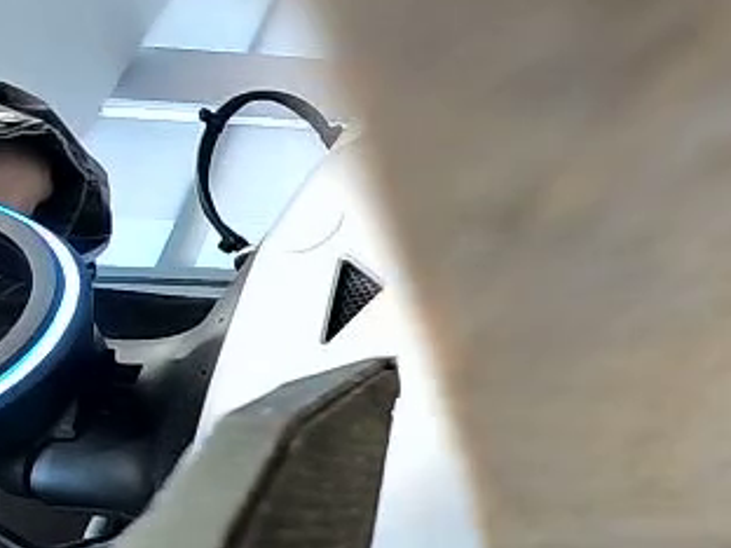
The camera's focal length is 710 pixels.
Distance between point (176, 504) and point (633, 514) please
I need it in centimeters. Just the number. 4.1
From the camera's point of view, how much farther is point (176, 504) than point (643, 108)? I need it in centimeters. Just the number. 3.2
Point (643, 108) to point (212, 495), how far? I need it in centimeters. Just the number. 5.1
Estimate the real-world distance between point (48, 464) and point (399, 233). I need it in centimeters. Just the number. 20.2
